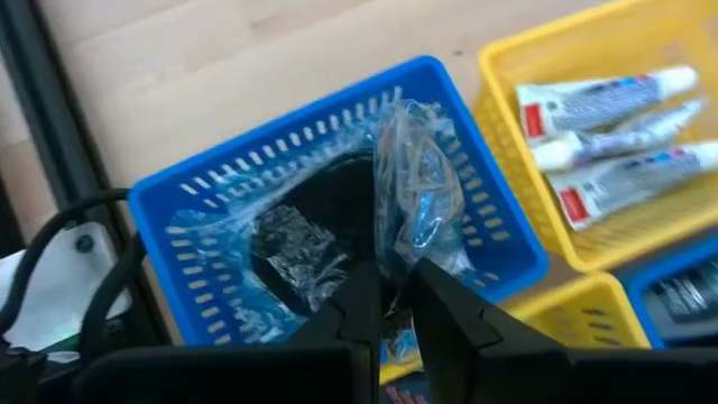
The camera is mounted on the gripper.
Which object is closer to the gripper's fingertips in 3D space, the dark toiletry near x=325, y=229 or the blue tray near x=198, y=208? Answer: the dark toiletry
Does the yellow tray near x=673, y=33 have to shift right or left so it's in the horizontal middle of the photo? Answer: left
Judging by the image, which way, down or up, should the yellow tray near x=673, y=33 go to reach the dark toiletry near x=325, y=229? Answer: down
